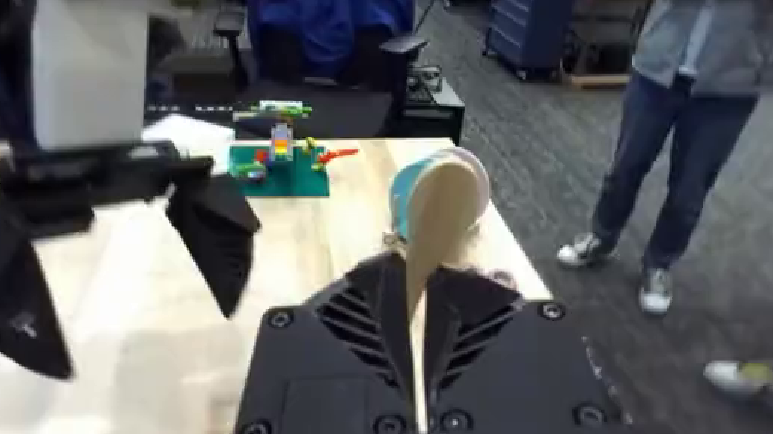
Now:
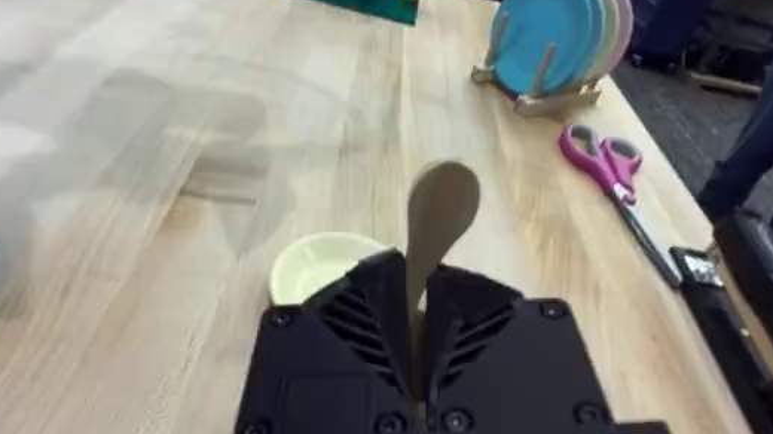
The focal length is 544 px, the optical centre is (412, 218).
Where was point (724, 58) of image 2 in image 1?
[596, 57]
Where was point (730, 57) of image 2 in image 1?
[600, 55]
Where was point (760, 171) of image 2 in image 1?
[640, 177]
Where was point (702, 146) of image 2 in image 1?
[594, 147]
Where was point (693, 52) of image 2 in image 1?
[569, 57]
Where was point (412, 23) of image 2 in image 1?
[327, 194]
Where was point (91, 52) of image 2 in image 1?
[102, 324]
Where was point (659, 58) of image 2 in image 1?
[541, 71]
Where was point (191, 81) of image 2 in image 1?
[182, 325]
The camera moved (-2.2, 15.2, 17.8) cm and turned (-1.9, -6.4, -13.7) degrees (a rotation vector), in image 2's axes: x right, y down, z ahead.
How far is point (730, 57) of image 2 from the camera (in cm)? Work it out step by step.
Same point in image 1: (600, 55)
Lens distortion: small
With the camera's turn undone = (600, 55) rotated by (1.9, 6.4, 13.7) degrees = (711, 86)
Parallax in y = 86 - 57 = 29 px
Pixels from centre = 86 - 218 = -132 px
Depth = (focal length · move down - pixels from centre · move ahead) / parallax = (544 · 15.2 - (-132) · 17.8) / 29 = (8268.8 - (-2349.6)) / 29 = 10618.4 / 29 = 366.2 cm
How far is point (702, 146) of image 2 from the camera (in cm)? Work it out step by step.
Same point in image 1: (594, 147)
Lens distortion: small
With the camera's turn undone = (594, 147) rotated by (1.9, 6.4, 13.7) degrees = (679, 180)
Parallax in y = 180 - 146 = 34 px
Pixels from centre = 180 - 218 = -38 px
Depth = (focal length · move down - pixels from centre · move ahead) / parallax = (544 · 15.2 - (-38) · 17.8) / 34 = (8268.8 - (-676.4)) / 34 = 8945.2 / 34 = 263.1 cm
